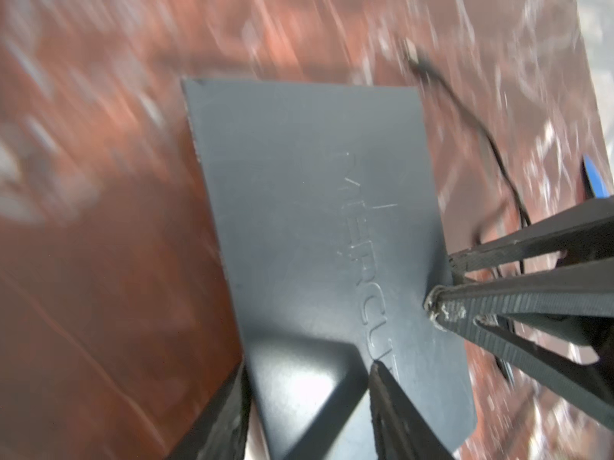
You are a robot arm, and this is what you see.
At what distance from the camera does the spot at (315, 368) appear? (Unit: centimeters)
8.7 centimeters.
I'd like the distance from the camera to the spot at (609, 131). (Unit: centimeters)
That's 37.5 centimeters.
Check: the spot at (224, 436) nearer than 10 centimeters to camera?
Yes.
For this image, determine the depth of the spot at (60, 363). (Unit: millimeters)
Around 75 millimeters.
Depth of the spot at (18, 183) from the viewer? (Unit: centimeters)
Depth: 7.3 centimeters.
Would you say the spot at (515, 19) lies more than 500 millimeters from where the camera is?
No.
